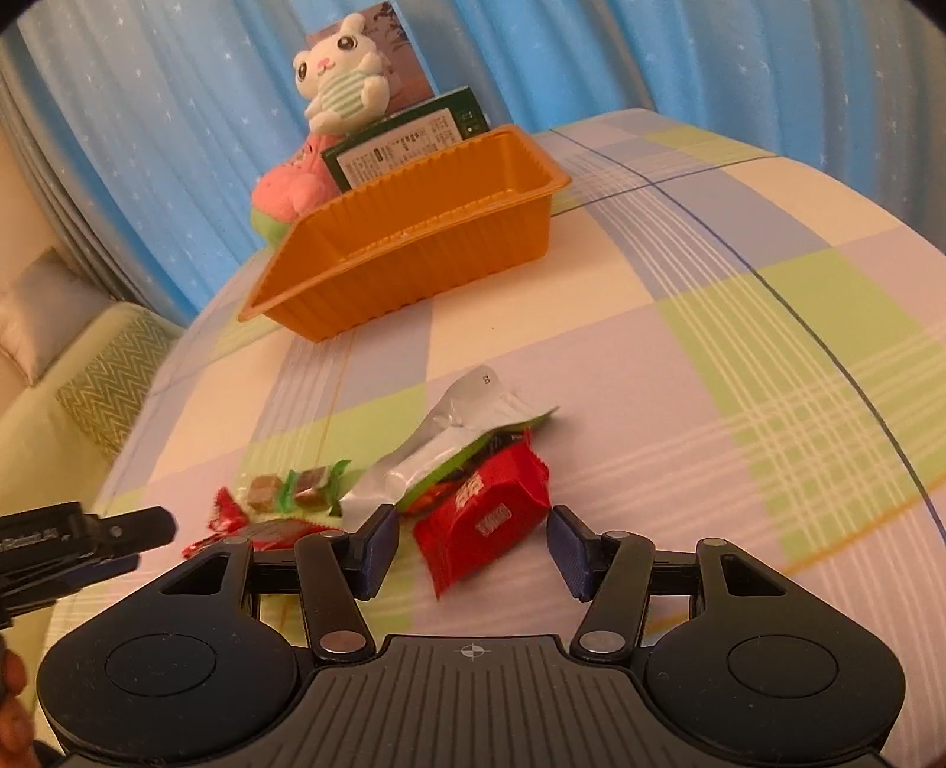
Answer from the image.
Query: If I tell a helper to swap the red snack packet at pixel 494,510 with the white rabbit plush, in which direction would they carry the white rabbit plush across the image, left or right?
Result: right
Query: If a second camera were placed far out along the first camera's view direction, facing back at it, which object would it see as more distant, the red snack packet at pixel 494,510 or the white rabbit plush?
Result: the red snack packet
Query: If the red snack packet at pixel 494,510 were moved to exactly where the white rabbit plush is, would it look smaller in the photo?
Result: yes
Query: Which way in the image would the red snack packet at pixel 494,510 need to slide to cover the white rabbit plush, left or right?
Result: left
